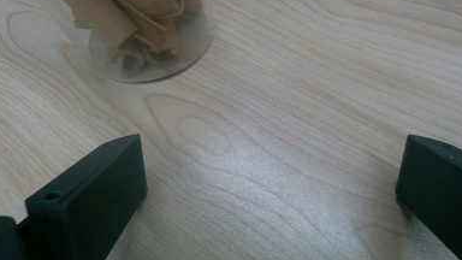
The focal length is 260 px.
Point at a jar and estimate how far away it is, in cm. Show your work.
Location: (136, 25)
Opposite edges: (64, 31), (212, 31)
Size in pixels = 212 - 64 = 148 px
Actual size ~ 6.0 cm
Distance from the camera = focal length * actual size / size in pixels = 260 * 6.0 / 148 = 10.5 cm
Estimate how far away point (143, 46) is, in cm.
10.5
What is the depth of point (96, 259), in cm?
6.0
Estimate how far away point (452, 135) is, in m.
0.106
